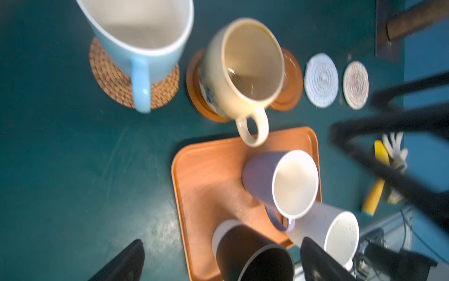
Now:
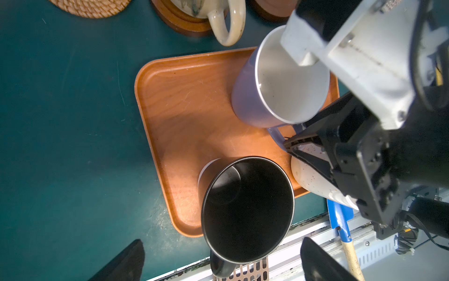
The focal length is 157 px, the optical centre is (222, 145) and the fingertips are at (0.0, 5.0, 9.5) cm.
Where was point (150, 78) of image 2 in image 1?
[183, 157]
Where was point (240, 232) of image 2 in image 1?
out of view
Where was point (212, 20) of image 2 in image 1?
[239, 126]
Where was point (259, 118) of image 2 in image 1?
[264, 201]
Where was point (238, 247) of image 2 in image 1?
out of view
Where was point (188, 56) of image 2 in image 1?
[215, 141]
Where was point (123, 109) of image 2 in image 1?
[157, 181]
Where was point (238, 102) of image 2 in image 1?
[249, 180]
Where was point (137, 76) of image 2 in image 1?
[174, 157]
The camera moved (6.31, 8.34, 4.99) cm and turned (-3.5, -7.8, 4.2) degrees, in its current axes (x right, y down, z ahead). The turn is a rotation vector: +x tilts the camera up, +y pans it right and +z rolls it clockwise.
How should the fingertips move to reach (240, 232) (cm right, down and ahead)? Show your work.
Same point in image 1: out of view, so can't triangulate
Estimated depth ≈ 16.5 cm
Right of the camera ≈ 1.9 cm
Down from the camera ≈ 8.5 cm
From the fingertips = (right, down, depth) - fingertips = (1.9, 8.5, 16.5) - (0.0, 5.0, 9.5) = (1.9, 3.5, 7.0) cm
Between the fingers? no
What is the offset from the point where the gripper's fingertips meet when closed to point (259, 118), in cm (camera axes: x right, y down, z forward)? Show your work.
Same point in image 1: (264, 201)
Lens distortion: small, but non-square pixels can throw off triangulation
Estimated depth ≈ 16.9 cm
Right of the camera ≈ 4.0 cm
Down from the camera ≈ -2.7 cm
From the fingertips = (right, down, depth) - fingertips = (4.0, -2.7, 16.9) - (0.0, 5.0, 9.5) = (4.0, -7.7, 7.4) cm
Between the fingers? no
